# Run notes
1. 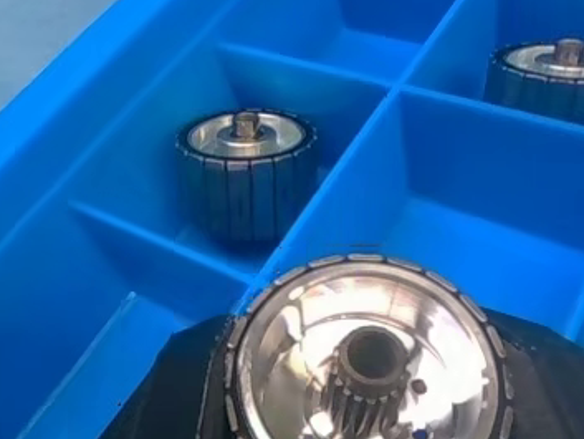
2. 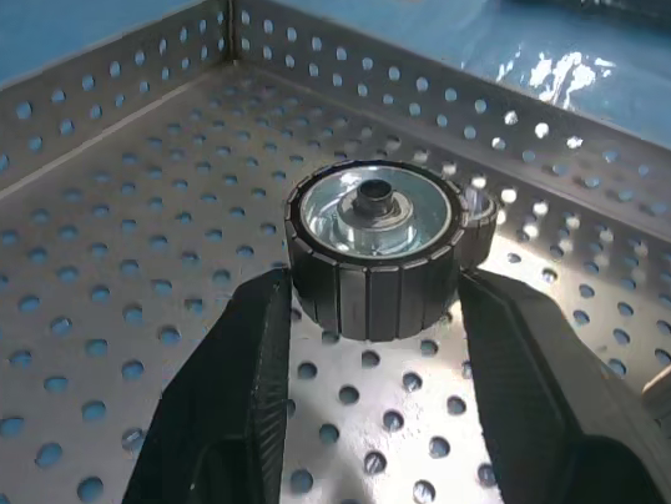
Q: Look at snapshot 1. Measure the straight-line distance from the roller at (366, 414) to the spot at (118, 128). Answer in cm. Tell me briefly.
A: roughly 8.8 cm
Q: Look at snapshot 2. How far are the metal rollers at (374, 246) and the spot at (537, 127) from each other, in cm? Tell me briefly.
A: My estimate is 15.5 cm.
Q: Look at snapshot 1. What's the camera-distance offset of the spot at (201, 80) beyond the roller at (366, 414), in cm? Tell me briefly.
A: My estimate is 8.1 cm.
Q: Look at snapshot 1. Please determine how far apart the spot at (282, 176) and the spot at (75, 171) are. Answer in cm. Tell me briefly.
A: ~4.4 cm
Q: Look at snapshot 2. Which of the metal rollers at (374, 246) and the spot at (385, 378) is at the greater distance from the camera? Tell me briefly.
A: Farther: the spot at (385, 378)
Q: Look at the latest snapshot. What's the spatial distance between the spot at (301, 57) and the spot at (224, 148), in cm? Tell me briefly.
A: Around 6.9 cm.
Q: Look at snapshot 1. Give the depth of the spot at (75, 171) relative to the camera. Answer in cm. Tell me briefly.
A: I'd estimate 13.0 cm.
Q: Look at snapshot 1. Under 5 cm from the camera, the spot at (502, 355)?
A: No
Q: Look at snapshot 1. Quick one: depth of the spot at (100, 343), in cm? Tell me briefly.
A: Estimated at 14.6 cm.
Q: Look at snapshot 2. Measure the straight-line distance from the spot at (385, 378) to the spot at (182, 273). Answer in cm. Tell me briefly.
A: About 7.6 cm.
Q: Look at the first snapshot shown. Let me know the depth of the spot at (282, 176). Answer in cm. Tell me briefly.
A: Close to 14.7 cm.
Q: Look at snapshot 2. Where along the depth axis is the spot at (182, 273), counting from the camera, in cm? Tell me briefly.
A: I'd estimate 16.5 cm.
